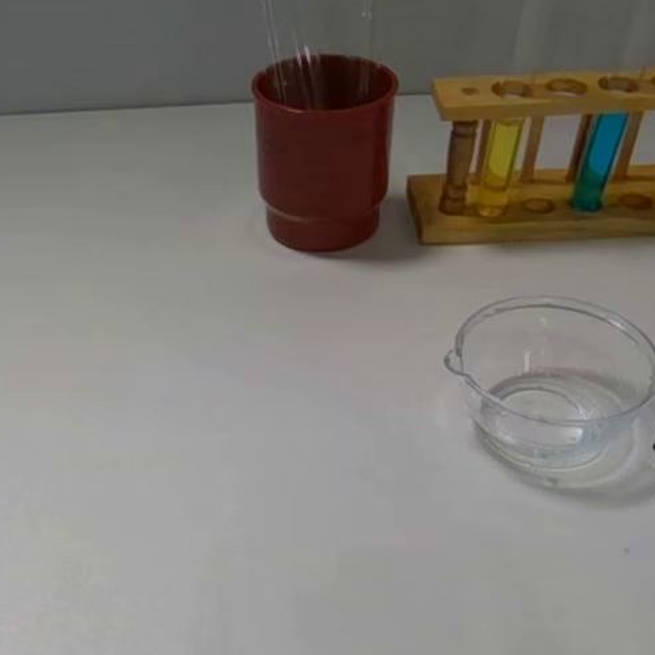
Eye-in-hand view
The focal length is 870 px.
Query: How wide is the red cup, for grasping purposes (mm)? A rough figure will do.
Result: 73 mm
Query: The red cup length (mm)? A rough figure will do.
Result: 113 mm
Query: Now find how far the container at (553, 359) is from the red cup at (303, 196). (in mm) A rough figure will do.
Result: 169 mm
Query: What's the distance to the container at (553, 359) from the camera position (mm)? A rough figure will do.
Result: 430 mm
